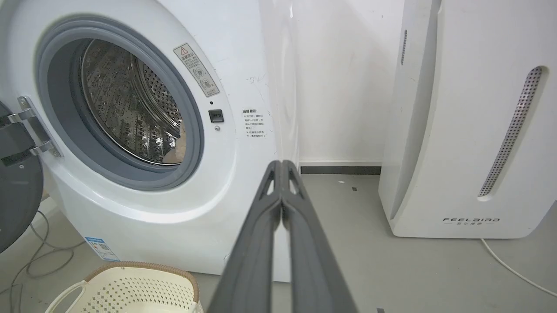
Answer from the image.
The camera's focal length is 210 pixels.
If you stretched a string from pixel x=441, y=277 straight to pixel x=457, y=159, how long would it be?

roughly 31.9 centimeters

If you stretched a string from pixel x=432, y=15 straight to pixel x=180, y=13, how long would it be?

roughly 42.9 centimeters

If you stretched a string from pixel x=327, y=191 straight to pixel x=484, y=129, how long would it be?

roughly 54.5 centimeters

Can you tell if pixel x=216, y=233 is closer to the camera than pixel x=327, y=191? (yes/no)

yes

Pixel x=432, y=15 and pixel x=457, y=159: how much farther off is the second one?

roughly 9.2 centimeters

